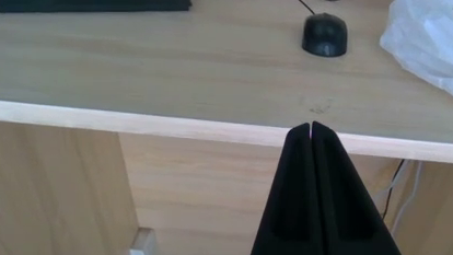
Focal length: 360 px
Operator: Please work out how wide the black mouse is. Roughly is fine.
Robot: Approx. 0.05 meters.
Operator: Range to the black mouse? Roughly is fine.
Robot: Approx. 0.39 meters.
